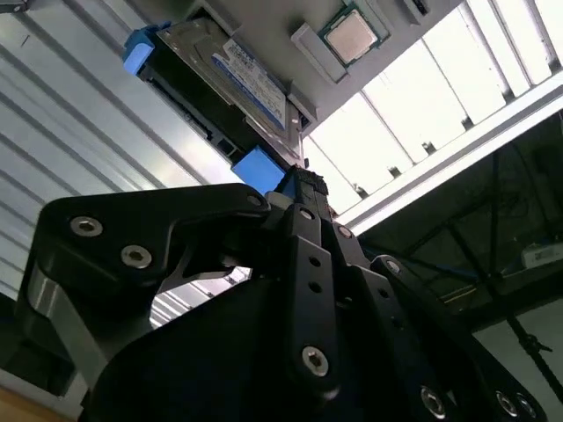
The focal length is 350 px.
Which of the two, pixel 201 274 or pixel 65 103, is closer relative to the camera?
pixel 201 274

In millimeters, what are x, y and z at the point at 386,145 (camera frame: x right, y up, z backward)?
(106, 64, -347)

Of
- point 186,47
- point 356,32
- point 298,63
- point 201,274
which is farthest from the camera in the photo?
point 298,63

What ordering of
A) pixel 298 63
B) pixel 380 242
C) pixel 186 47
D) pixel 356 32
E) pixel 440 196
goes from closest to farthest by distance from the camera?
pixel 186 47 < pixel 356 32 < pixel 298 63 < pixel 440 196 < pixel 380 242

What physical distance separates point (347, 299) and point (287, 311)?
0.031 meters

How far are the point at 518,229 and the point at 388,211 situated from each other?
1248 millimetres

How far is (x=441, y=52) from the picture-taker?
0.979 ft

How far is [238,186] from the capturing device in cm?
11.6

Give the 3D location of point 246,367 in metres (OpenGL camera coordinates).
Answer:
(-0.006, -0.030, -0.066)

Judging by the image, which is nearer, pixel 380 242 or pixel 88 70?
pixel 88 70

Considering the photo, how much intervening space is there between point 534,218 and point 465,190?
311 mm

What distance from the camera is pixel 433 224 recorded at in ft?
4.413

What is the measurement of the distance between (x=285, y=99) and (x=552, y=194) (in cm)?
139.9

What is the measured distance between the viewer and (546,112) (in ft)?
1.053

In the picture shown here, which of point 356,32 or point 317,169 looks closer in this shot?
point 356,32

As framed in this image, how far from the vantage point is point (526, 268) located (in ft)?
4.637

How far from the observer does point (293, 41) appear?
0.281m

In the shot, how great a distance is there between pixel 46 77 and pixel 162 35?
0.760ft

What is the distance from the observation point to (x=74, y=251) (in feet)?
0.221

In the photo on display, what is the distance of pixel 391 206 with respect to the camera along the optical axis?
0.382 m

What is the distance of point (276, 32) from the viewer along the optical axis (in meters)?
0.284

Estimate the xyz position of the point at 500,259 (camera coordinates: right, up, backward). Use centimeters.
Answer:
(90.3, -20.6, -141.2)

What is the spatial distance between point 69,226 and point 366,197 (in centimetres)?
33.8
